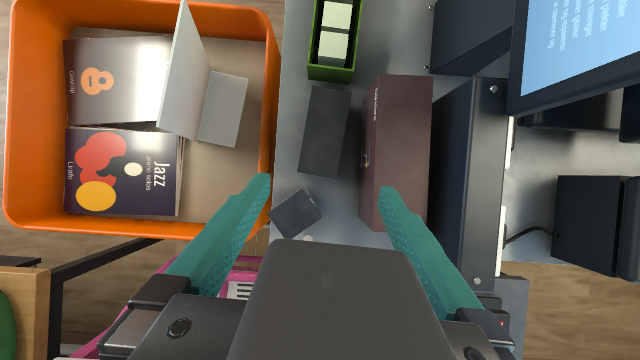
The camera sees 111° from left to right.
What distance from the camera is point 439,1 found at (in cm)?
36.9

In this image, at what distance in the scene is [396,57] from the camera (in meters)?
0.38

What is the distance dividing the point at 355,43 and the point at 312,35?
0.06 meters

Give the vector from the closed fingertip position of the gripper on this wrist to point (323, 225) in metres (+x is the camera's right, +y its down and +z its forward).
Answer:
(0.002, 0.071, 0.219)

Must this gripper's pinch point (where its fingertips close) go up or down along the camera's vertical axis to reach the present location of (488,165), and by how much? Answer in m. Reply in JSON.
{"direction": "up", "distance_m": 0.024}

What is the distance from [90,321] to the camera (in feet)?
4.47

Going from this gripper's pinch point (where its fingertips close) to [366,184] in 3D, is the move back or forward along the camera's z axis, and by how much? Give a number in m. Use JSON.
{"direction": "forward", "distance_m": 0.160}

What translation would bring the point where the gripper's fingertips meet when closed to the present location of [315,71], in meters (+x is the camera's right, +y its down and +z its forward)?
(-0.010, -0.174, 0.179)

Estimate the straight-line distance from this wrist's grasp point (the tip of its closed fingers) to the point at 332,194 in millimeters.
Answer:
219

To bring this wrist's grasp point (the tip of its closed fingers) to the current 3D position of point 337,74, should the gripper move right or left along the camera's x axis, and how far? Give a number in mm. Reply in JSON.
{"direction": "right", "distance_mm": 23}

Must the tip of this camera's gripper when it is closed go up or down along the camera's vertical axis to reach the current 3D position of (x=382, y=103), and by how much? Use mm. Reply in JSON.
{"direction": "up", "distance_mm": 104}

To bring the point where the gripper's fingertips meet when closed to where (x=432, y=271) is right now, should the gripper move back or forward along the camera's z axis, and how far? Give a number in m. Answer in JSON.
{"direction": "back", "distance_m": 0.078}

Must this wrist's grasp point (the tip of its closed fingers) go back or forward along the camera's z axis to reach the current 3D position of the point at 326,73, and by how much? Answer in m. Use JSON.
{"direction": "forward", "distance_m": 0.181}

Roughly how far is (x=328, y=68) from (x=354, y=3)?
14.5 cm

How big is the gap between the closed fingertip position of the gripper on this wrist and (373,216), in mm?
141

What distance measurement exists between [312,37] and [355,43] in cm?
6.4

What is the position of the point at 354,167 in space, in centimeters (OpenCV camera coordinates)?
(5.9, -2.1, 38.6)

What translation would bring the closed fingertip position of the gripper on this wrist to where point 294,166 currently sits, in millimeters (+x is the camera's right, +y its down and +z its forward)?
(-47, -30, 216)

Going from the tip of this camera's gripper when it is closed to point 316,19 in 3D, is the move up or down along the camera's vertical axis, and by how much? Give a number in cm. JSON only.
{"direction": "up", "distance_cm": 26.6}

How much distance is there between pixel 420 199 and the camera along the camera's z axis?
11.33 inches
